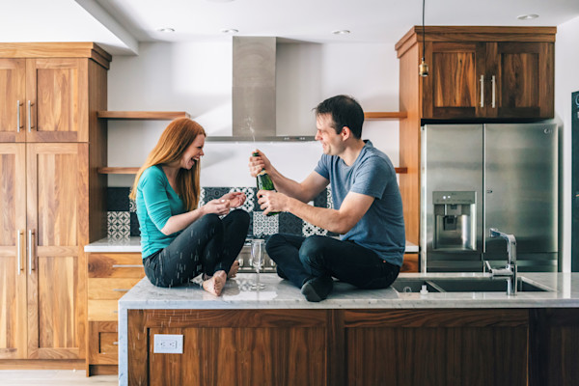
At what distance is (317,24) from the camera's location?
367 centimetres

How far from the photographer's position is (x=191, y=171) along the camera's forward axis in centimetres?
249

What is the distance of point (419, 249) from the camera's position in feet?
12.1

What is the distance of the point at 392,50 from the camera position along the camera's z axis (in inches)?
166

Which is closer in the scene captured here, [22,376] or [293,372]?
[293,372]

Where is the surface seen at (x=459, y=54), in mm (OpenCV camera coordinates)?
(1263, -1027, 3695)

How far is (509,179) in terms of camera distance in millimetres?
3621

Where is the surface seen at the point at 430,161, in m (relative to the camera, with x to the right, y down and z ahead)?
(1.02, -0.23, 3.60)

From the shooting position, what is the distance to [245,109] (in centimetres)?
389

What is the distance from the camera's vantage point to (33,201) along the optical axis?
3684 mm

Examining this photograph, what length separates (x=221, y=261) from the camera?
2.26 m

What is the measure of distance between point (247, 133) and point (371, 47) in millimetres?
1320

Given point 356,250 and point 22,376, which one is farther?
point 22,376

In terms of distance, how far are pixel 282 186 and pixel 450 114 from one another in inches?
67.8

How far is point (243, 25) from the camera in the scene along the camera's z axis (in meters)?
3.68

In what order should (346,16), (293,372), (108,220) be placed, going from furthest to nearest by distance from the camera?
1. (108,220)
2. (346,16)
3. (293,372)

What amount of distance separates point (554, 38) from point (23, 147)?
4025mm

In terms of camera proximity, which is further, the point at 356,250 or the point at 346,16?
the point at 346,16

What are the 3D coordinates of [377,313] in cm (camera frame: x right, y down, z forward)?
(35, 48, 199)

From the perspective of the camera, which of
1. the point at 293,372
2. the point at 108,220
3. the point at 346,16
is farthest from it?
the point at 108,220

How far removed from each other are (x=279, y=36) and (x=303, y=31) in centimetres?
23

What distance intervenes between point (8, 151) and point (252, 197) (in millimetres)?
1880

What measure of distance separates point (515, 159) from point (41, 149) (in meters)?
3.48
